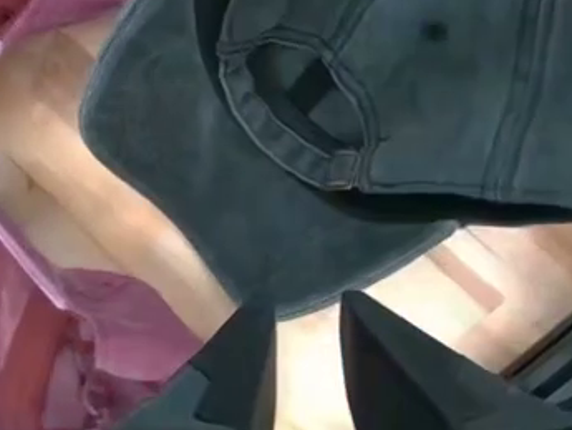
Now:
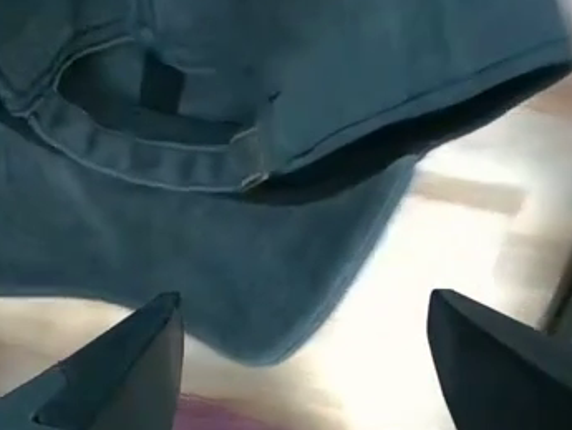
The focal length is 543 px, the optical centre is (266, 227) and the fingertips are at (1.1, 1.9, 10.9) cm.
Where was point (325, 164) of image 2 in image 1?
[395, 199]
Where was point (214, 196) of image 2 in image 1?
[300, 183]
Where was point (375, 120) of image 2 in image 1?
[447, 187]
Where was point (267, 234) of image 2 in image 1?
[320, 228]
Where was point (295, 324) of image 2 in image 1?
[305, 298]
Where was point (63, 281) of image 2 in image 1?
[151, 183]
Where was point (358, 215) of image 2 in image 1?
[398, 244]
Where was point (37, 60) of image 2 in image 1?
[251, 30]
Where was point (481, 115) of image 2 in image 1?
[510, 218]
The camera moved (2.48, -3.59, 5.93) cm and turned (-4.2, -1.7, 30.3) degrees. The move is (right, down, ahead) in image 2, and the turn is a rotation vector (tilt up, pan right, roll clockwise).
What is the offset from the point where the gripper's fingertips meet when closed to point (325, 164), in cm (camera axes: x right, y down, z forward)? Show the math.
Same point in image 1: (395, 199)
Lens distortion: small
Without the rotation = (395, 199) rotated by (4.2, 1.7, -30.3) degrees = (370, 94)
Parallax in y = 94 - 164 = -70 px
Pixels from centre = 94 - 227 = -133 px
Depth = (focal length × move down - pixels from centre × move ahead) / parallax = (543 × (-3.59) - (-133) × 5.93) / (-70) = (-1949.37 - (-788.69)) / (-70) = -1160.68 / (-70) = 16.6 cm
Right of the camera = (x - centre x) × depth / focal length = (325 - 266) × 16.6 / 543 = 1.8 cm
Down from the camera = (y - centre y) × depth / focal length = (164 - 227) × 16.6 / 543 = -1.9 cm
Offset = (right, down, depth) - fingertips = (1.8, -1.9, 16.6) - (1.1, 1.9, 10.9) = (0.7, -3.8, 5.7) cm
Between the fingers? no
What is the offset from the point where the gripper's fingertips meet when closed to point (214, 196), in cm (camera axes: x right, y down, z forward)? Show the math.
Same point in image 1: (300, 183)
Lens distortion: small
Without the rotation = (300, 183) rotated by (4.2, 1.7, -30.3) degrees = (278, 129)
Parallax in y = 129 - 196 = -67 px
Pixels from centre = 129 - 227 = -98 px
Depth = (focal length × move down - pixels from centre × move ahead) / parallax = (543 × (-3.59) - (-98) × 5.93) / (-67) = (-1949.37 - (-581.14)) / (-67) = -1368.23 / (-67) = 20.4 cm
Right of the camera = (x - centre x) × depth / focal length = (214 - 266) × 20.4 / 543 = -2.0 cm
Down from the camera = (y - centre y) × depth / focal length = (196 - 227) × 20.4 / 543 = -1.2 cm
Offset = (right, down, depth) - fingertips = (-2.0, -1.2, 20.4) - (1.1, 1.9, 10.9) = (-3.1, -3.1, 9.5) cm
Between the fingers? no
